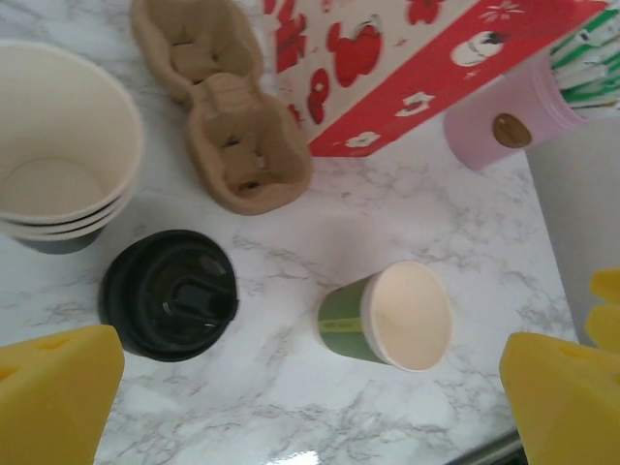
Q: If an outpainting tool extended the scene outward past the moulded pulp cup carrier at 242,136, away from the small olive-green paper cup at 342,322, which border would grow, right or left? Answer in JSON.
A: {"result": "left"}
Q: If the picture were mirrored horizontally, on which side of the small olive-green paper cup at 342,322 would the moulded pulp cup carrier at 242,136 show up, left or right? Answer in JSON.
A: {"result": "right"}
